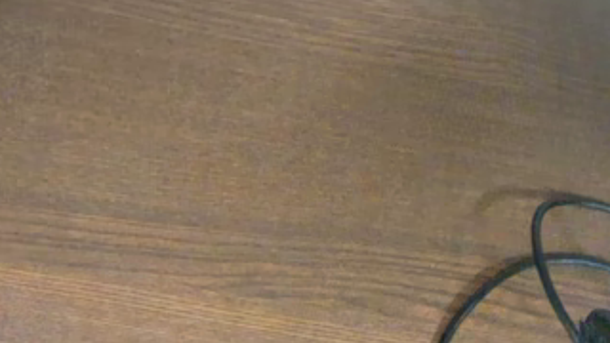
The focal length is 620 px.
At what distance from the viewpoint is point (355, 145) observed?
418 millimetres

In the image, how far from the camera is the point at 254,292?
1.258 ft

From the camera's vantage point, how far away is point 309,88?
42.6cm

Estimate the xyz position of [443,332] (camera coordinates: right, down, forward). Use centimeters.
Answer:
(8.4, 9.8, 38.9)

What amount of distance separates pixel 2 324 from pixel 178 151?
0.144 metres

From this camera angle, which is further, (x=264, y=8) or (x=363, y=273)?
(x=264, y=8)

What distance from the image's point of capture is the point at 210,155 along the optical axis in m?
0.405

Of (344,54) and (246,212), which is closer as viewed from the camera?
(246,212)

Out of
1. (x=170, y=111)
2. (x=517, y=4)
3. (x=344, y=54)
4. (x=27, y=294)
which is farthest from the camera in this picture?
(x=517, y=4)

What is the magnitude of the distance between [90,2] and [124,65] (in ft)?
0.184

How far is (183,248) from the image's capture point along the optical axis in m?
0.386

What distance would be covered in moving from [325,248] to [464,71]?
0.540 feet

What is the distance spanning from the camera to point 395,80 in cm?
43.5

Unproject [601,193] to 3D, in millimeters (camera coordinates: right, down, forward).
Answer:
(202, 14, 428)

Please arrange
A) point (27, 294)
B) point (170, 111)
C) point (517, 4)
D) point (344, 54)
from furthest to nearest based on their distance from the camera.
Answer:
point (517, 4) > point (344, 54) > point (170, 111) > point (27, 294)

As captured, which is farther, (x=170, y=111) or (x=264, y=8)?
(x=264, y=8)

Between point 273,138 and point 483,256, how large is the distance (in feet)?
0.511

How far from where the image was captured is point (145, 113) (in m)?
0.408

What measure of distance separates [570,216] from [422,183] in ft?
0.336

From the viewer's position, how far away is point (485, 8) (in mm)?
461

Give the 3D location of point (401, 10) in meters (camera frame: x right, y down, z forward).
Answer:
(0.071, -0.120, 0.452)

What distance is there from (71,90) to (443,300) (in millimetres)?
277

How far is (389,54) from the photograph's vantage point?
0.441 meters
